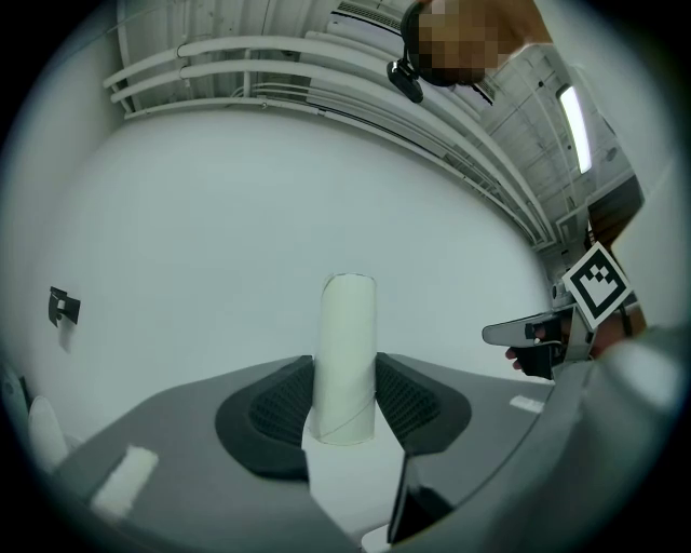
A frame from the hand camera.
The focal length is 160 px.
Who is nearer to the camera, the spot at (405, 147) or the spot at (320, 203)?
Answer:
spot at (320, 203)
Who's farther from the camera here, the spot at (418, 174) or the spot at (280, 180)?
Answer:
spot at (418, 174)
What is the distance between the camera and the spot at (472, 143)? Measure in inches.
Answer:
40.6
